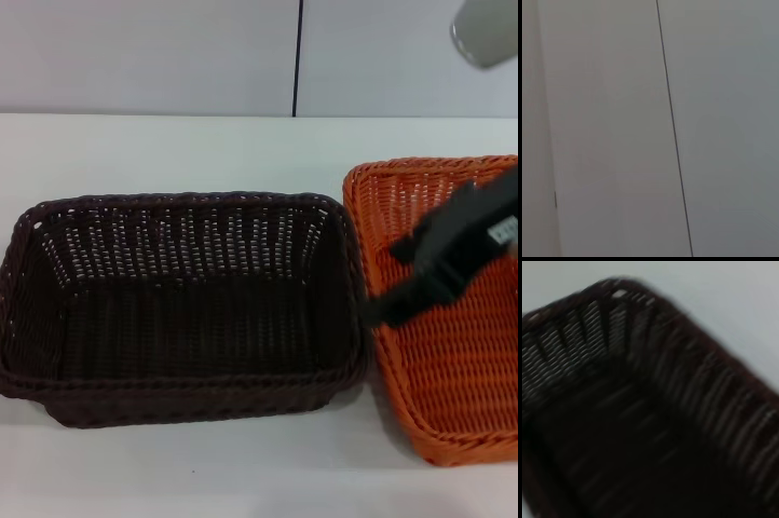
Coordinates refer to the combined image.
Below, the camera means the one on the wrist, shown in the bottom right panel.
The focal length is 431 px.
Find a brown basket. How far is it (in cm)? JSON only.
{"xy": [652, 461], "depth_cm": 39.9}
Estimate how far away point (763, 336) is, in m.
0.47
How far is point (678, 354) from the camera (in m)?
0.39
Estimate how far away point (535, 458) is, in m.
0.41
